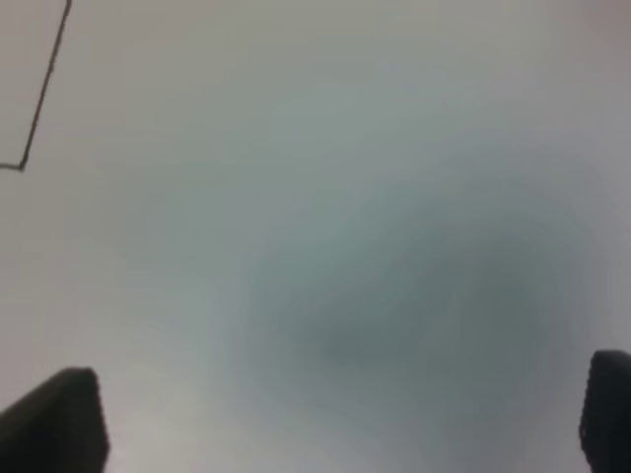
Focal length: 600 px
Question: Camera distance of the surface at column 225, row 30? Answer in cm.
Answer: 33.1 cm

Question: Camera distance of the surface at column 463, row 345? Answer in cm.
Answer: 30.8 cm

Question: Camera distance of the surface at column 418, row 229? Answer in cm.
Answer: 31.9 cm

